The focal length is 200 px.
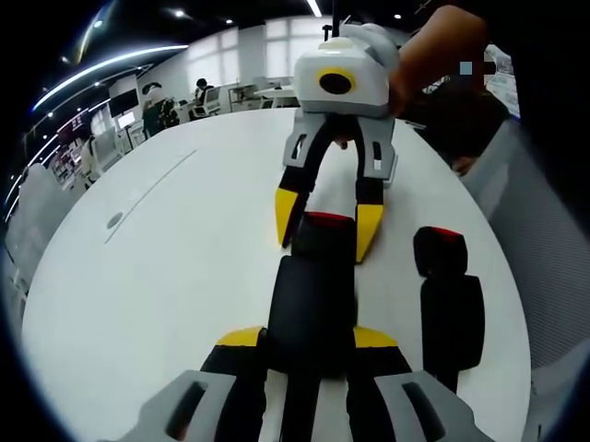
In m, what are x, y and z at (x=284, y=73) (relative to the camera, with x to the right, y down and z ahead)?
(-0.457, -3.479, 3.064)

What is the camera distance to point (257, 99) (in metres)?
3.301

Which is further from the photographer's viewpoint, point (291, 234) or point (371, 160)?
point (291, 234)

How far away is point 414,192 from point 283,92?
199.6 cm

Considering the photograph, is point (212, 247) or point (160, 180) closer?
point (212, 247)

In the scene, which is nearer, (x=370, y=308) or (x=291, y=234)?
(x=370, y=308)

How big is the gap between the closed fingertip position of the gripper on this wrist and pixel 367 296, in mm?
53

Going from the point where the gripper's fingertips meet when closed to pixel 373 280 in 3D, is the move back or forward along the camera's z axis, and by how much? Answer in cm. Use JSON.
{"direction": "forward", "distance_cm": 3.7}

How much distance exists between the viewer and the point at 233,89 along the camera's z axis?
3.176 meters

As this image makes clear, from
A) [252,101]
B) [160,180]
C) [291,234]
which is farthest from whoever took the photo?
[252,101]

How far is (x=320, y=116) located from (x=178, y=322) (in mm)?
219

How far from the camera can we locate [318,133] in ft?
0.528

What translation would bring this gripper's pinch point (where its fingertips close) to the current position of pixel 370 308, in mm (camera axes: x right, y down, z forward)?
(45, -4, 20)

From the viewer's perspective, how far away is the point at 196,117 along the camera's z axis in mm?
2547

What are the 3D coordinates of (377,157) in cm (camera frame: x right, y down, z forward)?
(6.0, -6.6, 14.7)

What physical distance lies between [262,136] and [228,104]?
4.358 meters

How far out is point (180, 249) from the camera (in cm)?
17.5

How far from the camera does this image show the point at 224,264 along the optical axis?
0.164m

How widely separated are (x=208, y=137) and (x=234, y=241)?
0.429 m

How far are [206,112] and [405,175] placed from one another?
3210 millimetres

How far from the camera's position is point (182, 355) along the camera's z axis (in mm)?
105

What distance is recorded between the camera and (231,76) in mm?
3138

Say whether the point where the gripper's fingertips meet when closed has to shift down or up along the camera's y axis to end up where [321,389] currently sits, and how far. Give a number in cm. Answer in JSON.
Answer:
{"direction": "down", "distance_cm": 3.9}

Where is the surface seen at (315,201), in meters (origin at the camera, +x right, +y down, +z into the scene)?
(0.011, -0.041, 0.224)

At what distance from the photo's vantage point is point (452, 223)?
0.200 metres

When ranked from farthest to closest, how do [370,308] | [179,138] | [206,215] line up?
1. [179,138]
2. [206,215]
3. [370,308]
